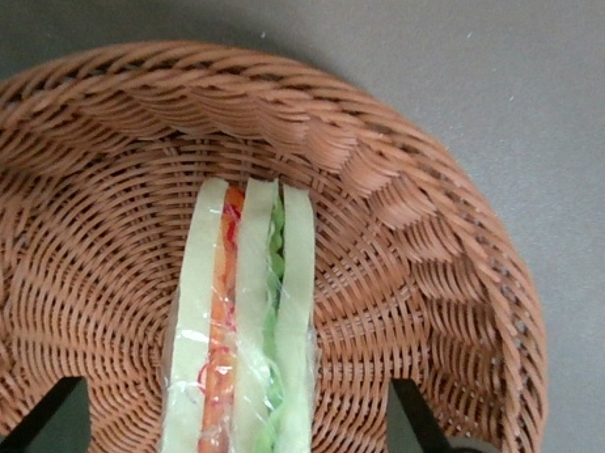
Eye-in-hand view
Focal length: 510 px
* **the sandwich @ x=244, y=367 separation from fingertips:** 9 mm
